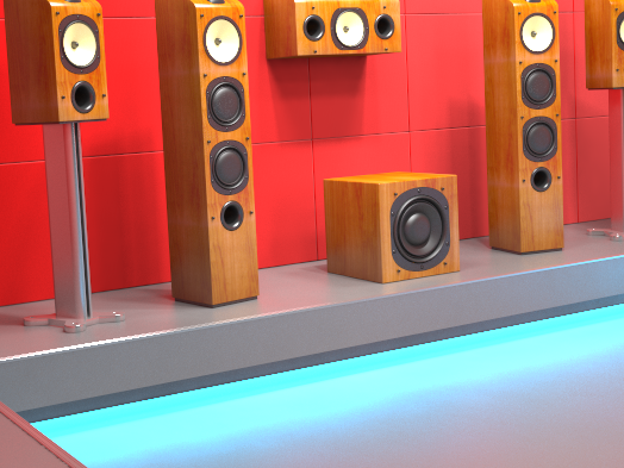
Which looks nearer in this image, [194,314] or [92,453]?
[92,453]

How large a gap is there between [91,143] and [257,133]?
2.31ft

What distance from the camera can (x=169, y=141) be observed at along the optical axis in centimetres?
353

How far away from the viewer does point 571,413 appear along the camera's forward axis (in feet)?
10.0

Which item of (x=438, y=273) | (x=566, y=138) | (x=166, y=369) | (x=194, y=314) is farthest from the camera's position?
(x=566, y=138)

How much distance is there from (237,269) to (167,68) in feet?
2.34

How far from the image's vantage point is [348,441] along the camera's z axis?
9.46 ft

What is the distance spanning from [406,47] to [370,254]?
3.73ft

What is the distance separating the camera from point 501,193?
437 centimetres

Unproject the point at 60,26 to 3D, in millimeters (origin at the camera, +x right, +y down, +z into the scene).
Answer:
(-752, -619, 3090)

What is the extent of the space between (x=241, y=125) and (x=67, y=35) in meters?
0.67

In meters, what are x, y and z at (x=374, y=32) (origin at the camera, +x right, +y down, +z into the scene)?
(0.24, -0.79, 4.15)

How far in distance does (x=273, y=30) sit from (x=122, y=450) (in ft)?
6.18

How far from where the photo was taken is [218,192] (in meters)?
3.45

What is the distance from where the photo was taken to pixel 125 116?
3.84 meters

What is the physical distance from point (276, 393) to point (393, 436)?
558 millimetres

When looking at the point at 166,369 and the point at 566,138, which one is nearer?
the point at 166,369

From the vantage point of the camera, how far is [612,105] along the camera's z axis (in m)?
4.65

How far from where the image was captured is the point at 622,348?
378 centimetres

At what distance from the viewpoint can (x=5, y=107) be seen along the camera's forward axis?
359 cm

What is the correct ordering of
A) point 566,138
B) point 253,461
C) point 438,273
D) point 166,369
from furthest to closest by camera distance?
point 566,138 > point 438,273 > point 166,369 > point 253,461

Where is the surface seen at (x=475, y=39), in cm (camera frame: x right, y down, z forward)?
(72, -86, 474)

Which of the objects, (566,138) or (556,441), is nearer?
(556,441)
